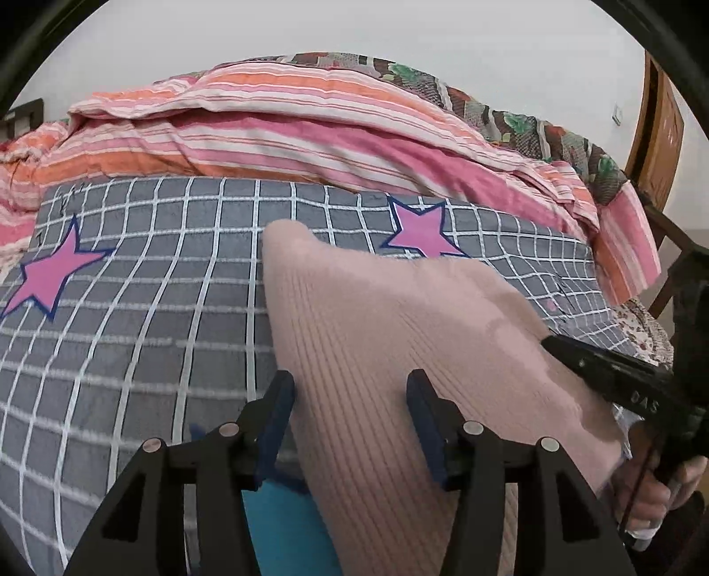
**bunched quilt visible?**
Yes.

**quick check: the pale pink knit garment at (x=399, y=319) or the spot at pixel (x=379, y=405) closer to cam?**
the spot at pixel (x=379, y=405)

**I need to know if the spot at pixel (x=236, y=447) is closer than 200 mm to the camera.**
Yes.

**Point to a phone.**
This photo doesn't show any phone.

